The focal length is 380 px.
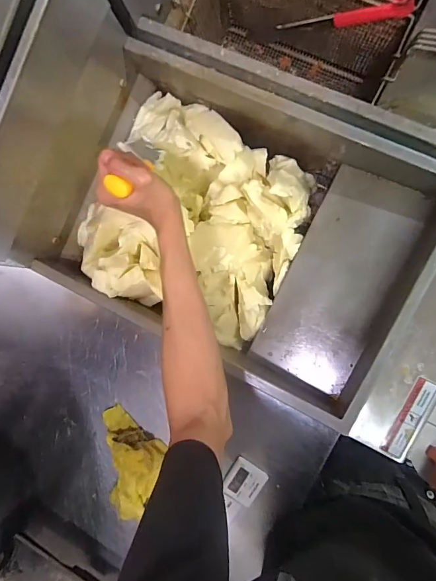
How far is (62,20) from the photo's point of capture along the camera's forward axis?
0.448 metres

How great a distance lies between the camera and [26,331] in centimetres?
69.7

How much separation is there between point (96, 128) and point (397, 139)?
1.520ft

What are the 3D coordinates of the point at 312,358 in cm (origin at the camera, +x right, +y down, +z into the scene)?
(15.7, 11.4, 62.9)

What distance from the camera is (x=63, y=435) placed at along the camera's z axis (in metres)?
0.642

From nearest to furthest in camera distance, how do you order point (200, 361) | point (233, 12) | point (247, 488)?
point (200, 361) → point (247, 488) → point (233, 12)

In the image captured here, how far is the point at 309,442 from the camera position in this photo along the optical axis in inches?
22.67

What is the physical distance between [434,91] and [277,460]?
0.627 m

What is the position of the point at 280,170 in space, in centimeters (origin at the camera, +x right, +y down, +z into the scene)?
(10.5, -20.0, 64.6)

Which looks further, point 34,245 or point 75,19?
point 34,245

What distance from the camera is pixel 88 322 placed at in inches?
25.18

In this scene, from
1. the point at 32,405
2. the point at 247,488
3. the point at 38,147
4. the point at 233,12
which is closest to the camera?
the point at 38,147

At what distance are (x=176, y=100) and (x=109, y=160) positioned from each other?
324 mm

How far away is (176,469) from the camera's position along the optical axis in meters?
0.344

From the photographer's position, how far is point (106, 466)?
624 millimetres

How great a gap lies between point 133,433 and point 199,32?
0.735m

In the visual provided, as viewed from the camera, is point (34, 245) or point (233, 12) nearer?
point (34, 245)

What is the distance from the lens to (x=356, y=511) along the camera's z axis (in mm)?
532

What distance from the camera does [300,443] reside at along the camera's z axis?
578 mm

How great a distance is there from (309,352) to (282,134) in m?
0.363

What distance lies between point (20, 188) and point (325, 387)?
1.744 ft

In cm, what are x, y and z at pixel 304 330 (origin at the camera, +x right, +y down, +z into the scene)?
(14.4, 6.7, 63.5)

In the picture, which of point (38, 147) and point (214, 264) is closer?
point (38, 147)
